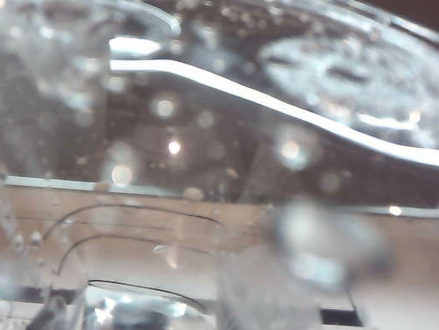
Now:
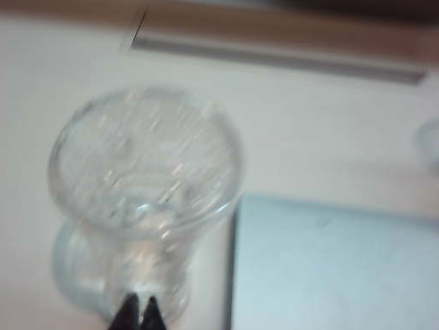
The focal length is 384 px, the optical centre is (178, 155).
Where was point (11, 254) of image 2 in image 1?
out of view
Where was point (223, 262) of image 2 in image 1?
out of view
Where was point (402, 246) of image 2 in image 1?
out of view
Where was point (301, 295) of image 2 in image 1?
out of view
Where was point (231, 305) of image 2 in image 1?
out of view
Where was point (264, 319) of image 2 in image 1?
out of view
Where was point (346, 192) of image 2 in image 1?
out of view
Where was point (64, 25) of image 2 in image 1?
out of view
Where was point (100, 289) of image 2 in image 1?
out of view
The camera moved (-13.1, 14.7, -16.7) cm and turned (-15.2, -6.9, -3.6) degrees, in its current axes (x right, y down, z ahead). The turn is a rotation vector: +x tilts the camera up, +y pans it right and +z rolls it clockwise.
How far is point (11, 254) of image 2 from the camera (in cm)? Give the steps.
In image 1: out of view, so can't triangulate
Estimated depth ≈ 30.7 cm
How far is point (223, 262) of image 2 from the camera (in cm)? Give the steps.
In image 1: out of view, so can't triangulate
Estimated depth ≈ 31.2 cm
